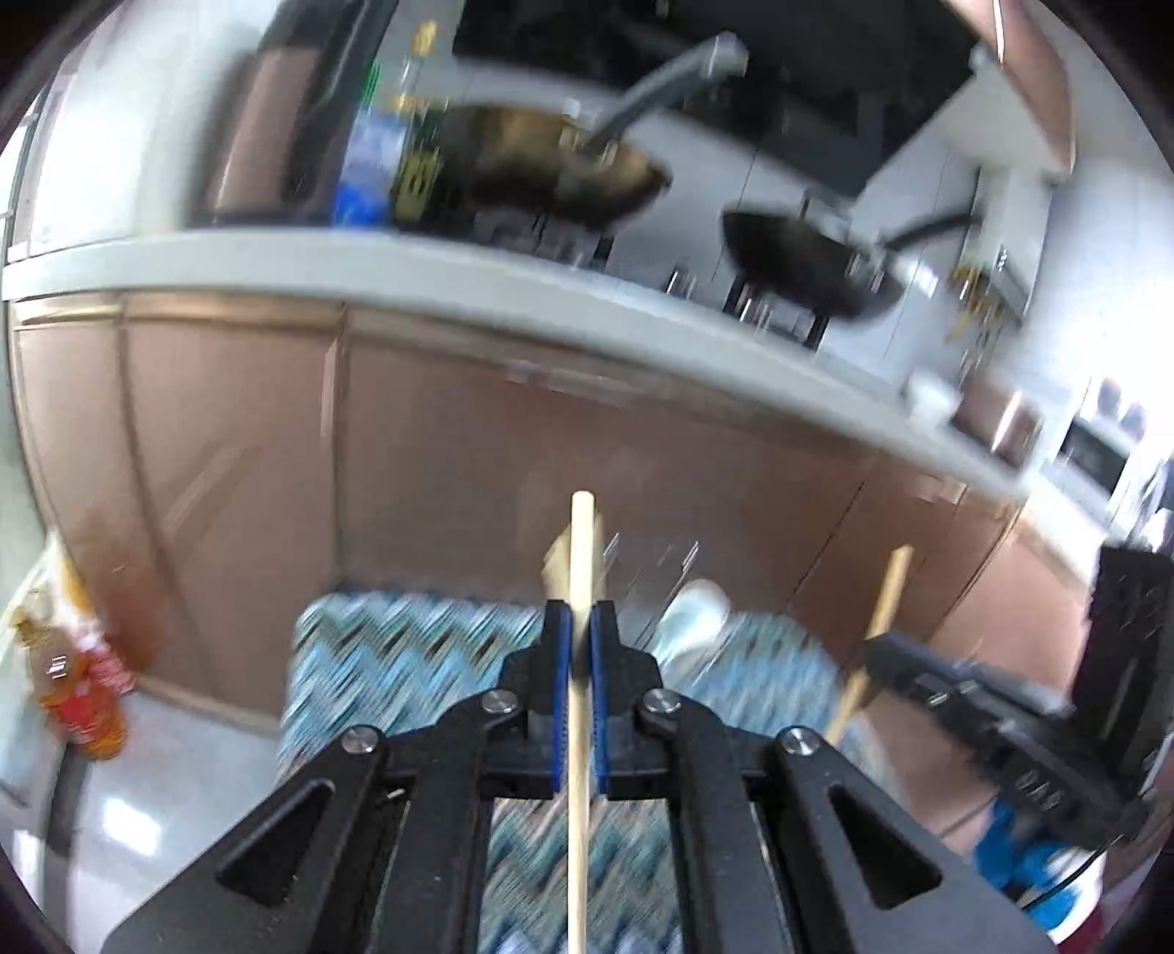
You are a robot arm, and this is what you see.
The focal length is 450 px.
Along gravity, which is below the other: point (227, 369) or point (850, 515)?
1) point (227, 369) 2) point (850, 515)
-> 2
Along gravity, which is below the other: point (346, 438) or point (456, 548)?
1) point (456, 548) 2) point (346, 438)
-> 1
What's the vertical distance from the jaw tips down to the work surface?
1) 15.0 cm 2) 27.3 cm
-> 2
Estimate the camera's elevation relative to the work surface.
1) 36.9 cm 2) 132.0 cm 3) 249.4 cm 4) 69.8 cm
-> 1
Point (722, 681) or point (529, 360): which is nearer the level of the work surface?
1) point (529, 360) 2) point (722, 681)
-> 2
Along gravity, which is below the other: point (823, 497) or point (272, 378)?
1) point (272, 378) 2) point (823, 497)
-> 2
